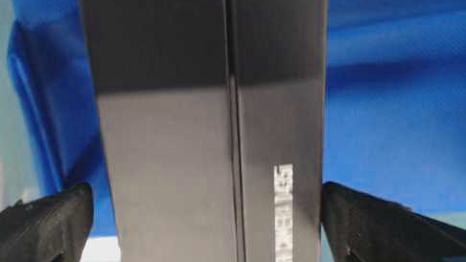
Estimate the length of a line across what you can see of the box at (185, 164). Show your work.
True size ≈ 5.1 cm
Edge pixels: (108, 164), (321, 164)
Size in the image = 321 - 108 = 213 px
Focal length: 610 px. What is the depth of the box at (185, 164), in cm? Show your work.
Depth = focal length · true size / size in the image = 610 · 5.1 / 213 = 14.6 cm
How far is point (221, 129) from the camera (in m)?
0.142
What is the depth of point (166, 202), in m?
0.151
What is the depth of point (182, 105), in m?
0.138
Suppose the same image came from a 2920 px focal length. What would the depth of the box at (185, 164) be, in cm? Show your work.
Depth = focal length · true size / size in the image = 2920 · 5.1 / 213 = 69.9 cm
